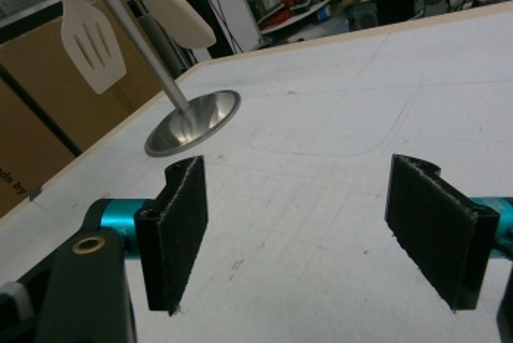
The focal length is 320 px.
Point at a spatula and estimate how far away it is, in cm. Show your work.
Location: (88, 36)
Endpoints: (65, 49), (110, 26)
Apparent size = sqrt((110 - 65)**2 + (49 - 26)**2) = 51 px
True size ~ 6.1 cm
Depth = focal length * true size / apparent size = 320 * 6.1 / 51 = 38.3 cm
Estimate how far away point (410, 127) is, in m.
0.244
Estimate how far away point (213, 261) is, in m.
0.223
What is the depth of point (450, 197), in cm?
7.1
